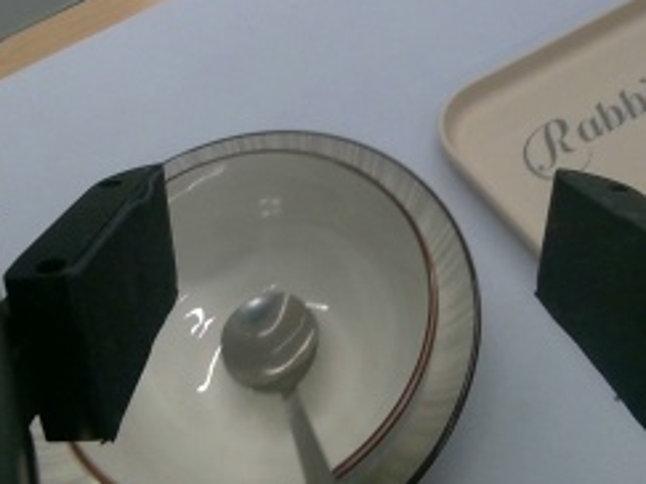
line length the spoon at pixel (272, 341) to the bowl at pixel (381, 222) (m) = 0.062
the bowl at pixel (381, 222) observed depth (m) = 0.186
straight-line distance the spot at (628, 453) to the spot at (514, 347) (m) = 0.050
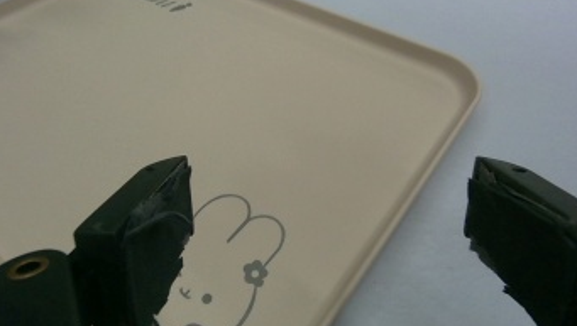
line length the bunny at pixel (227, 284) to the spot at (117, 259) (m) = 0.114
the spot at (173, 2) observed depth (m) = 0.323
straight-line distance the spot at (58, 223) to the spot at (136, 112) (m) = 0.083
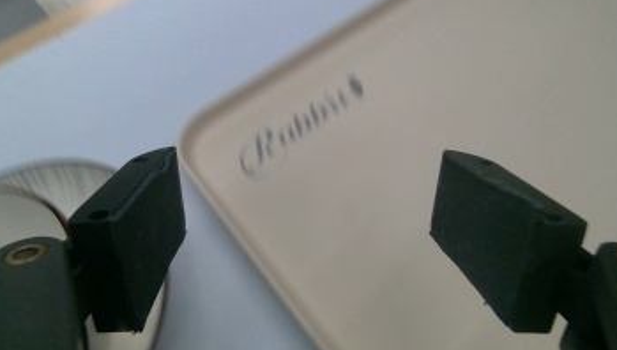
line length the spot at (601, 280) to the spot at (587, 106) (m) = 0.203
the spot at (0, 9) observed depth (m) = 1.360
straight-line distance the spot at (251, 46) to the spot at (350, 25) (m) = 0.081
